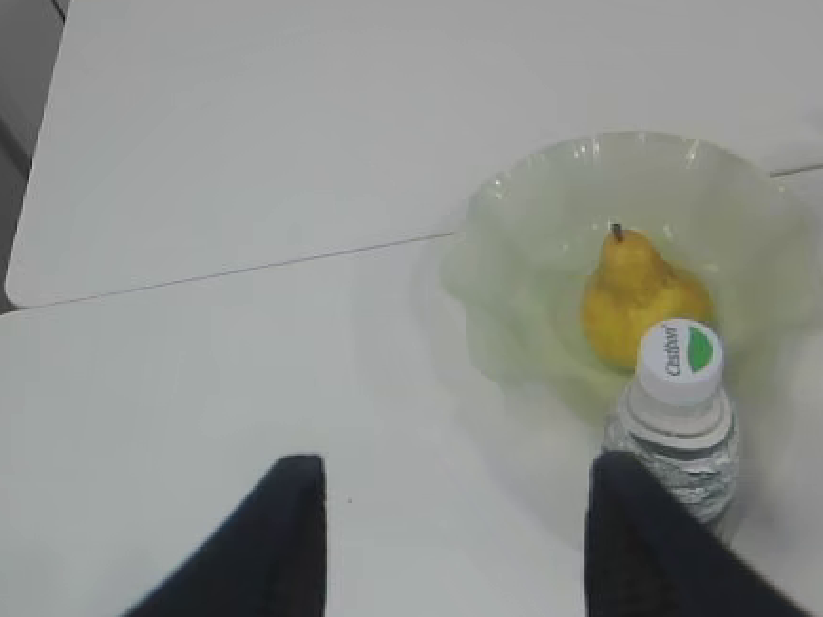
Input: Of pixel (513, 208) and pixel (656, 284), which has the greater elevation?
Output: pixel (656, 284)
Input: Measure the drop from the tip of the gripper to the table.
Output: approximately 0.37 m
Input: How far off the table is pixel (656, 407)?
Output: approximately 0.15 m
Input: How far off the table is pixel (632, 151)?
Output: approximately 0.04 m
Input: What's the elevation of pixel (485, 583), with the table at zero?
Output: approximately 0.00 m
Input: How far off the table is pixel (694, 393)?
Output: approximately 0.17 m
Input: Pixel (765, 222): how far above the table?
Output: approximately 0.04 m
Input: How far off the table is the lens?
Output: approximately 0.48 m
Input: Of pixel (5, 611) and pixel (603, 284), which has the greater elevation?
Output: pixel (603, 284)
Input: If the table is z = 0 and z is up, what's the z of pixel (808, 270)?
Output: approximately 0.05 m
